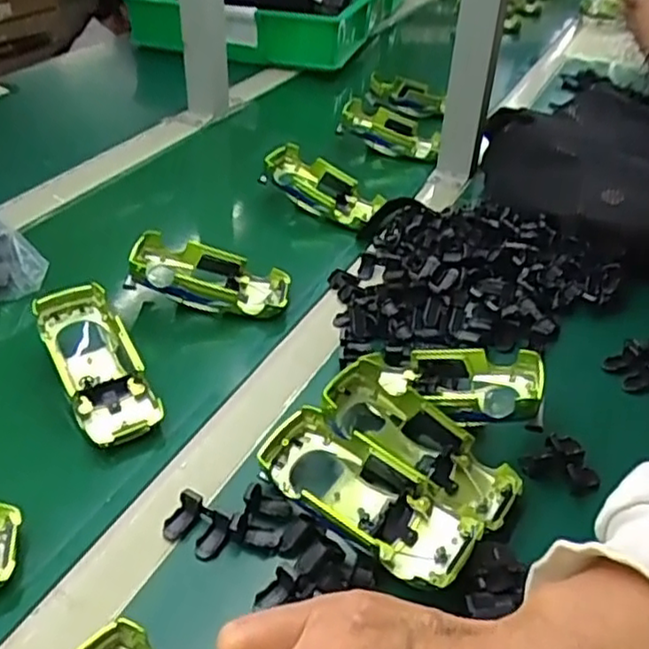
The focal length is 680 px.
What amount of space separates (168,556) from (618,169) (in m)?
0.539

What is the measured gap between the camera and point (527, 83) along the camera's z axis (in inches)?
50.05

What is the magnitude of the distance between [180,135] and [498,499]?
66.3 cm

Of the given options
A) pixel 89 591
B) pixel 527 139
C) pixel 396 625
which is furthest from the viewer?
pixel 527 139

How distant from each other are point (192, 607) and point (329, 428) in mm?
130

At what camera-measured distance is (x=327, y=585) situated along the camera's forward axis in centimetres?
37.0

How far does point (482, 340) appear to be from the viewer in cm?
54.9

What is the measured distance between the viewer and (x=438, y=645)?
0.196 metres

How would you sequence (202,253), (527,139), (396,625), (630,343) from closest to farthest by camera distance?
(396,625) < (630,343) < (202,253) < (527,139)

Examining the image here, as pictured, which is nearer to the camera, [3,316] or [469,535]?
[469,535]

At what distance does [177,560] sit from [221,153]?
86.0 cm

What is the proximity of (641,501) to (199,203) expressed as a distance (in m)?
1.021

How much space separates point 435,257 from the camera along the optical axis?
583 millimetres

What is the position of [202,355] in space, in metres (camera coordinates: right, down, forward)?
(-0.104, 0.027, 0.583)

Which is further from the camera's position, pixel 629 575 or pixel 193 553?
pixel 193 553

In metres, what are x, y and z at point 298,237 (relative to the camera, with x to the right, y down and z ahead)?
(-0.028, -0.095, 0.741)

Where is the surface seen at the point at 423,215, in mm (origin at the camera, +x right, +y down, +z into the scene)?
(97, -107, 668)

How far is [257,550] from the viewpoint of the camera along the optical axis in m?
0.393

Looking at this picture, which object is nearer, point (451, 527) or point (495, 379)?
point (451, 527)

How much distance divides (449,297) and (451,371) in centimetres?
10.1

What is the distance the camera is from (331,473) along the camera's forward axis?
0.457m

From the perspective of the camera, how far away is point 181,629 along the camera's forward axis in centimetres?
36.0

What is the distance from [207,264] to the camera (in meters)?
0.601
